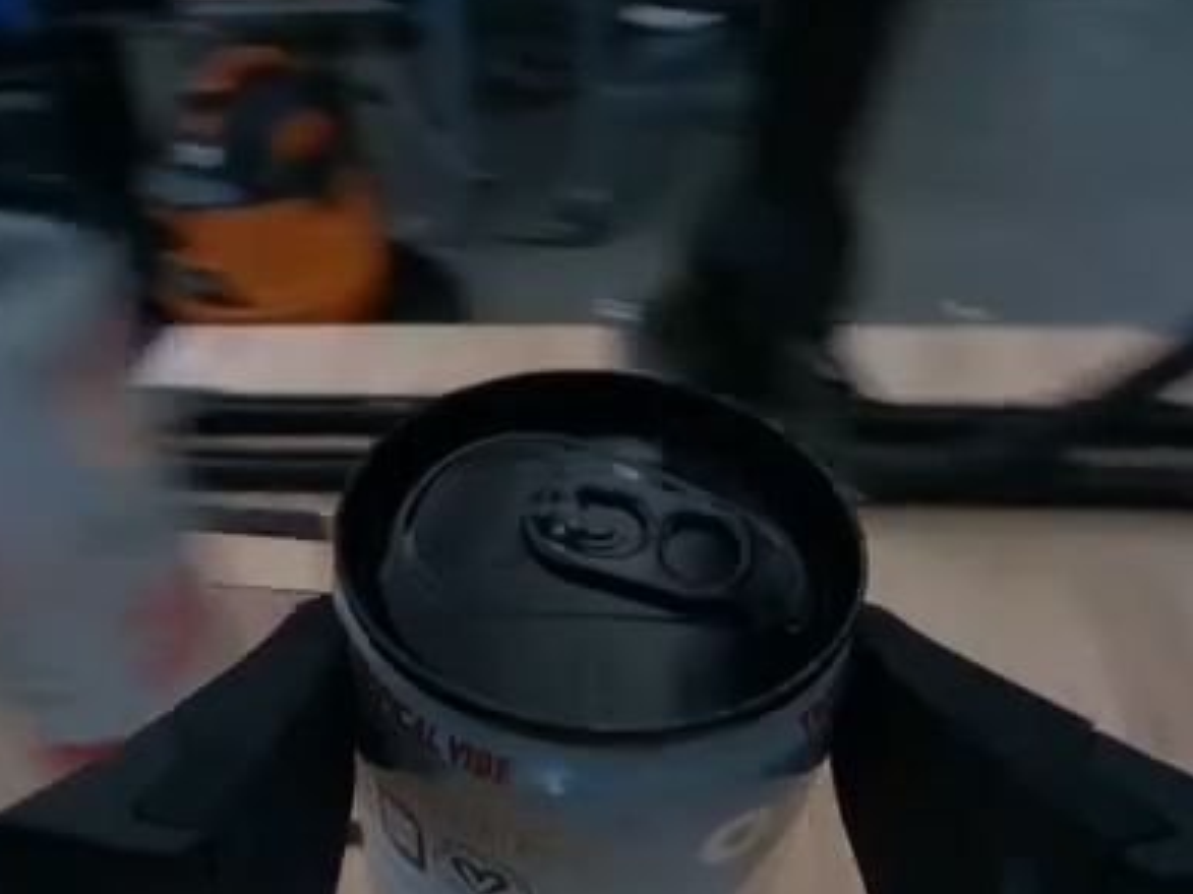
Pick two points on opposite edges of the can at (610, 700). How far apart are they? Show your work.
Actual size: about 4.3 cm
Edge pixels: (361, 700), (834, 700)
Size in pixels = 834 - 361 = 473 px
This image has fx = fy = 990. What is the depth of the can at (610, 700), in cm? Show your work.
Distance from the camera = focal length * actual size / size in pixels = 990 * 4.3 / 473 = 9.0 cm
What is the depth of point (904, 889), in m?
0.085
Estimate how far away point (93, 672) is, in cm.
20.2
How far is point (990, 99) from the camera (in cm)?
313.1
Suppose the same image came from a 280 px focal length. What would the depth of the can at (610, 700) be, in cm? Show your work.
Distance from the camera = focal length * actual size / size in pixels = 280 * 4.3 / 473 = 2.5 cm
